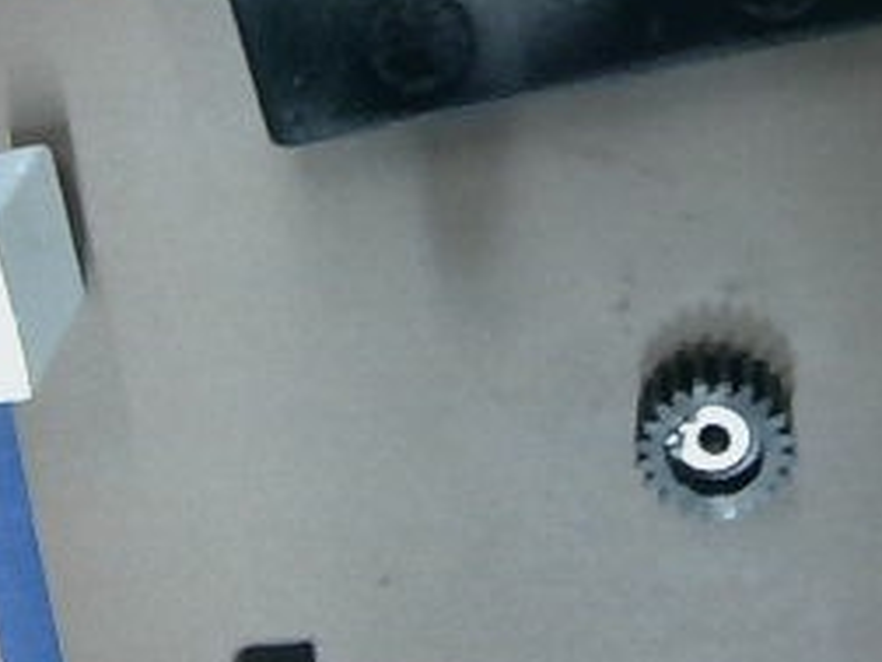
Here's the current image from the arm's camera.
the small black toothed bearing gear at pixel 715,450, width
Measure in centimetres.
2.1 centimetres.
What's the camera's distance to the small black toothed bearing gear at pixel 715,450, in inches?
8.7 inches.
